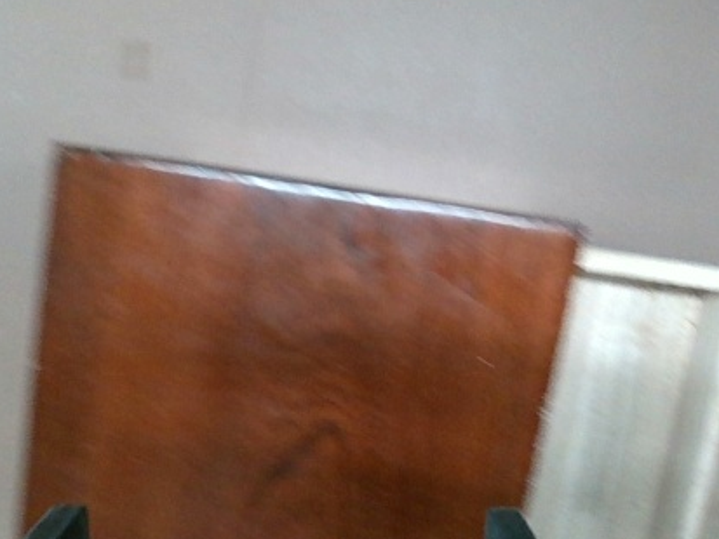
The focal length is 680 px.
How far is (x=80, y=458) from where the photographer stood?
340 mm

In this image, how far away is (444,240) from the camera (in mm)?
315

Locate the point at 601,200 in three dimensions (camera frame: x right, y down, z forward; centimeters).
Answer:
(17.8, -5.1, 50.8)

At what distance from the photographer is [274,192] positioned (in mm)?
319

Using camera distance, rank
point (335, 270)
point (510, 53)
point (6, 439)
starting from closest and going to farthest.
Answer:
point (335, 270), point (510, 53), point (6, 439)

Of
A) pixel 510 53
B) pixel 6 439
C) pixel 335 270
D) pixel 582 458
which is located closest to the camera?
pixel 335 270

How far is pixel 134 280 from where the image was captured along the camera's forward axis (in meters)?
0.328

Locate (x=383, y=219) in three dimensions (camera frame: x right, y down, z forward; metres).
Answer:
(0.011, -0.023, 0.316)

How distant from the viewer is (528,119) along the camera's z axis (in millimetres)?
506

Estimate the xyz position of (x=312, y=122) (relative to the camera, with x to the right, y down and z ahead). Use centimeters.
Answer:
(-3.7, -11.3, 51.9)

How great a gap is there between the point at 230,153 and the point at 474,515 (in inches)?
12.96

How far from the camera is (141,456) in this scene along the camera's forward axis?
33.8 cm

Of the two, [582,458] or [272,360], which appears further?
[582,458]

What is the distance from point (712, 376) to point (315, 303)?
22.4 centimetres

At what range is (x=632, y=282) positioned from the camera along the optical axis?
0.386 m

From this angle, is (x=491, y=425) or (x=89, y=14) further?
(x=89, y=14)

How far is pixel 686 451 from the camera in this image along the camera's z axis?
1.270 feet

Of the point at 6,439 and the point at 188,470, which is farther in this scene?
the point at 6,439

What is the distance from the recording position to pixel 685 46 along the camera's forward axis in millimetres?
493

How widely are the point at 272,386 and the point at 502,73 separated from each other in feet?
1.003

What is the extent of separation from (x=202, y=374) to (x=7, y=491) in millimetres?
362

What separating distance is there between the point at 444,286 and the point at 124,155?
6.58 inches

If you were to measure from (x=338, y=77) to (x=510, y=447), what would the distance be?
0.313 m
